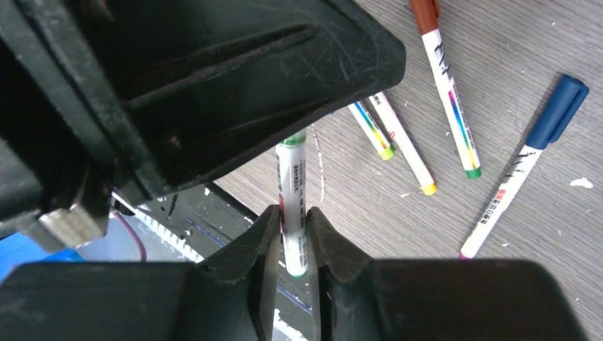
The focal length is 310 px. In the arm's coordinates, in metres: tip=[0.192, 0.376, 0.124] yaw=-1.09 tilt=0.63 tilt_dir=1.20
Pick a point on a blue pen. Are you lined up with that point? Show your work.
Blue pen: pixel (570, 92)
Where the gripper would land if lowered straight down: (355, 145)
Error right in the image ≈ 0.119 m
Error up in the image ≈ 0.052 m
Image right, in the arm's axes = (cos(yaw), sin(yaw)) = (cos(-1.09), sin(-1.09)) = (0.462, -0.887)
Image up, in the arm's axes = (-sin(yaw), cos(yaw)) = (0.887, 0.462)
Move = error right × image right + error up × image up = 0.119 × (0.462, -0.887) + 0.052 × (0.887, 0.462) = (0.101, -0.082) m
Goal = tip + move = (0.192, 0.376) + (0.101, -0.082) = (0.293, 0.294) m
Length of the move = √(0.101² + (-0.082)²) = 0.130 m
Lined up (within 0.02 m)? 0.130 ≥ 0.02, so no
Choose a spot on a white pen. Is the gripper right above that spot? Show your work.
White pen: pixel (380, 102)
Where the gripper would land if lowered straight down: (355, 145)
Error right in the image ≈ 0.017 m
Error up in the image ≈ 0.037 m
Image right, in the arm's axes = (cos(yaw), sin(yaw)) = (cos(-1.09), sin(-1.09)) = (0.462, -0.887)
Image up, in the arm's axes = (-sin(yaw), cos(yaw)) = (0.887, 0.462)
Move = error right × image right + error up × image up = 0.017 × (0.462, -0.887) + 0.037 × (0.887, 0.462) = (0.041, 0.002) m
Goal = tip + move = (0.192, 0.376) + (0.041, 0.002) = (0.233, 0.378) m
Length of the move = √(0.041² + 0.002²) = 0.041 m
Lined up (within 0.02 m)? 0.041 ≥ 0.02, so no
